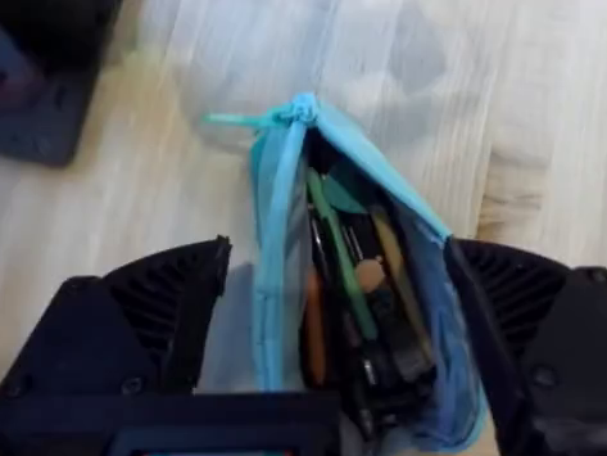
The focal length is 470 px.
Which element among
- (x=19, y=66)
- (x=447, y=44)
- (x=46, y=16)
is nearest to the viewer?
(x=46, y=16)

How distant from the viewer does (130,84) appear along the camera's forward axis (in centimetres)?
34.2

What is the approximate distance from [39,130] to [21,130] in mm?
11

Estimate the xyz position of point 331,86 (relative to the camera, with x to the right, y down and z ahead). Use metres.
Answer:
(0.021, -0.105, 0.347)

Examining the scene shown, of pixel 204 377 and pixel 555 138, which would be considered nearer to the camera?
pixel 204 377

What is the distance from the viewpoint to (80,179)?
334 mm

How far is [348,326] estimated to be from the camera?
0.983 feet

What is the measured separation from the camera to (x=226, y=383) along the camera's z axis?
0.32m

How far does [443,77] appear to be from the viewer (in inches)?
13.82

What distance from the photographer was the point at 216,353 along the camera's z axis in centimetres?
32.4

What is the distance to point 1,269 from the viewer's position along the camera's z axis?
0.33 metres

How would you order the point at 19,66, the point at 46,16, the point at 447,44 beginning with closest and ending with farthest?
the point at 46,16
the point at 19,66
the point at 447,44

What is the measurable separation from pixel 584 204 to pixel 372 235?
0.17m

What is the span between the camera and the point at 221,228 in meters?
0.33

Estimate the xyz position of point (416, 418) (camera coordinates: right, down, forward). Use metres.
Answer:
(0.072, 0.122, 0.298)

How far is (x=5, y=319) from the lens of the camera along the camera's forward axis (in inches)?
12.75

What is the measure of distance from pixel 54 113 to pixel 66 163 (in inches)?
1.37

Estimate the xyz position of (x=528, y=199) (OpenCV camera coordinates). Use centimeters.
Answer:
(16.9, -2.1, 34.3)

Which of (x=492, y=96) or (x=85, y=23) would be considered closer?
(x=85, y=23)

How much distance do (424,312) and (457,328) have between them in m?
0.04

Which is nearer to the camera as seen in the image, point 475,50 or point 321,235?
point 321,235

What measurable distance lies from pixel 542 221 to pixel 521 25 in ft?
0.52

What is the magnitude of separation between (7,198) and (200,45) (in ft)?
0.56
